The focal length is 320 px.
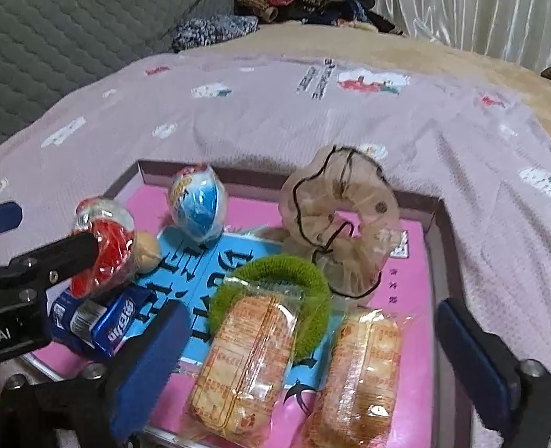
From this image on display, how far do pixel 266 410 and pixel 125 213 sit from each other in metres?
0.155

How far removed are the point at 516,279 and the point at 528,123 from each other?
0.423 m

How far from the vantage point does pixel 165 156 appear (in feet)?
1.195

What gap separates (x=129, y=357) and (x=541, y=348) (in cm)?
25.3

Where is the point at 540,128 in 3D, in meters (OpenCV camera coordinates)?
(0.479, -0.174, 0.419)

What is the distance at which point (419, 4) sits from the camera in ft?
5.488

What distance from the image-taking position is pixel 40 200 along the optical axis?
0.312 m

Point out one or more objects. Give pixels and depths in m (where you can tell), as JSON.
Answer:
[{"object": "blue toy egg", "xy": [198, 202], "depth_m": 0.236}, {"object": "red toy egg", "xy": [109, 260], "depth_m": 0.181}, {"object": "beige scrunchie", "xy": [339, 213], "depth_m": 0.225}, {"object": "blue snack packet", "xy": [109, 320], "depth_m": 0.187}, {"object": "shallow pink tray", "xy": [441, 265], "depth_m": 0.222}, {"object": "green hair tie", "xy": [277, 270]}]

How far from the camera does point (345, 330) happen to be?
173 mm

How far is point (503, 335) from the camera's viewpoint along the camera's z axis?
176mm

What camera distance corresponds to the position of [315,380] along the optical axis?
17.7cm

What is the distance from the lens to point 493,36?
1.669 m

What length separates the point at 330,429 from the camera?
0.440 feet

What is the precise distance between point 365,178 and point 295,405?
15.8cm

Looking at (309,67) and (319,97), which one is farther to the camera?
(309,67)

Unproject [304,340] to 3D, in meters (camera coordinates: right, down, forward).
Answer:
(0.016, 0.067, 0.176)

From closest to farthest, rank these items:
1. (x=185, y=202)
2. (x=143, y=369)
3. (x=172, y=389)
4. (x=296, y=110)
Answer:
1. (x=143, y=369)
2. (x=172, y=389)
3. (x=185, y=202)
4. (x=296, y=110)

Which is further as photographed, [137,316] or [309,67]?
[309,67]
